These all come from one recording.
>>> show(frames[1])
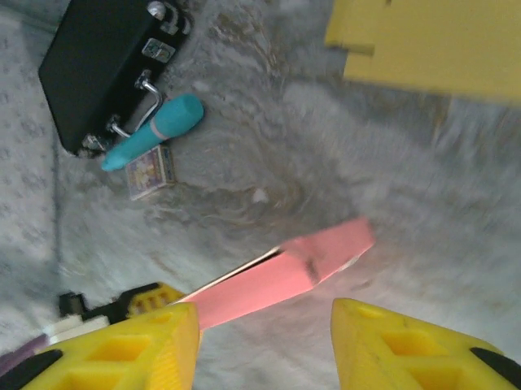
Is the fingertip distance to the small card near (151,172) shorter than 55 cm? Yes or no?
Yes.
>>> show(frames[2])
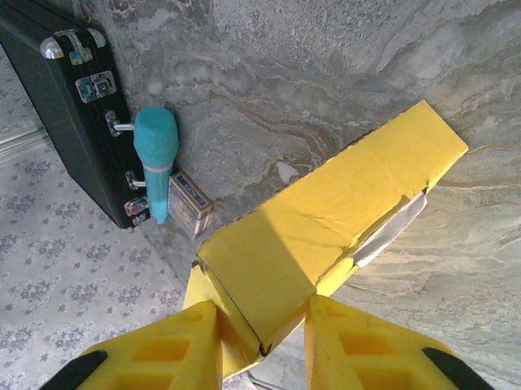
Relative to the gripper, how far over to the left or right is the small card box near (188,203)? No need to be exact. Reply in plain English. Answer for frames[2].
9 cm to the left, roughly.
